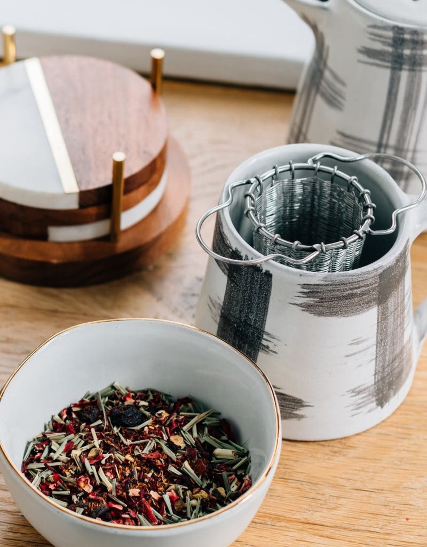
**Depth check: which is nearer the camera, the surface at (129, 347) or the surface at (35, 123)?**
surface at (129, 347)

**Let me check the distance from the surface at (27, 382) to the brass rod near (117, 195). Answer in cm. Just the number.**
11.7

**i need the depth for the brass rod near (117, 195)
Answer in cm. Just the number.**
55.2

